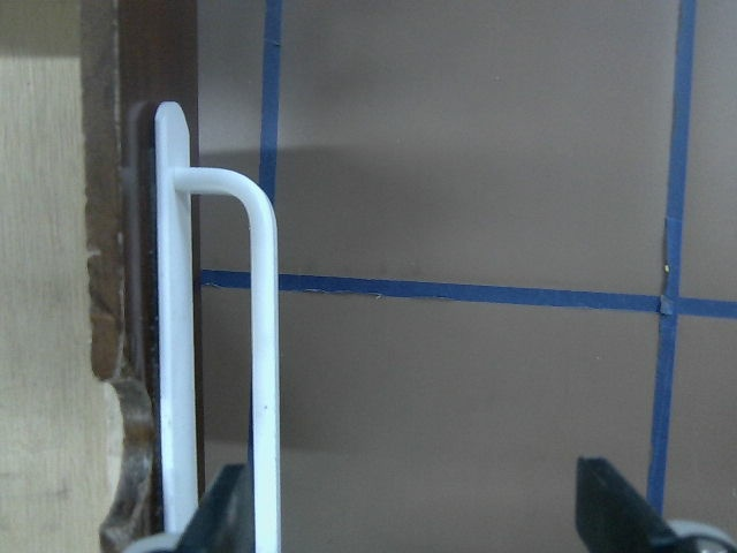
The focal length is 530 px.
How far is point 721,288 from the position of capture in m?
0.31

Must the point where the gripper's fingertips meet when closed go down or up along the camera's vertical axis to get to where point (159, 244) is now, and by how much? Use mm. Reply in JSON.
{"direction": "up", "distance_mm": 69}

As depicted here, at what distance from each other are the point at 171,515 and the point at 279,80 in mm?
244

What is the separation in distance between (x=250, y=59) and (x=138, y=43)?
17.8cm

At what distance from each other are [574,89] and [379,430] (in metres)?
0.23

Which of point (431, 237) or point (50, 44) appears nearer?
point (50, 44)

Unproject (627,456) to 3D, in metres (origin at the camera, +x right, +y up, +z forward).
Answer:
(0.149, -0.109, 0.315)

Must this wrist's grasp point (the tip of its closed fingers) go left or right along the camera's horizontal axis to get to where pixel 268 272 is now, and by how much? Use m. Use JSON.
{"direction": "left", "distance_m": 0.046}

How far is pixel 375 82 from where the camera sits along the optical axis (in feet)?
1.03

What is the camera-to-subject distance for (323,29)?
1.034ft

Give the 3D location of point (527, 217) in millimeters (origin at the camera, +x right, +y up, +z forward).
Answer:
(90, 33, 313)

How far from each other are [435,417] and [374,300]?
7.9 centimetres

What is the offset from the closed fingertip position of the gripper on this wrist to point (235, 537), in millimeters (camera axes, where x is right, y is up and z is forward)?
(-44, -3, -32)

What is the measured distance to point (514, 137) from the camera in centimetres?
31.2

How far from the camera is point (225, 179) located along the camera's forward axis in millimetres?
170

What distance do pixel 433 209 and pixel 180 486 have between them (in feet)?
0.68

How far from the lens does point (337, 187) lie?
31.7 centimetres

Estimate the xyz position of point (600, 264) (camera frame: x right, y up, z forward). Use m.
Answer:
(0.132, 0.005, 0.312)

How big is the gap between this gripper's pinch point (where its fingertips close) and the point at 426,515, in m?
0.18

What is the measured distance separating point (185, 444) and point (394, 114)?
0.22m

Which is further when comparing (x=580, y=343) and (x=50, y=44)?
(x=580, y=343)

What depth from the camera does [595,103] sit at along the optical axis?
0.31 meters

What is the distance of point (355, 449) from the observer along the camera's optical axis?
1.054ft

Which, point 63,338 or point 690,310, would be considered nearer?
point 63,338

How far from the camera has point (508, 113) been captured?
31.2 centimetres
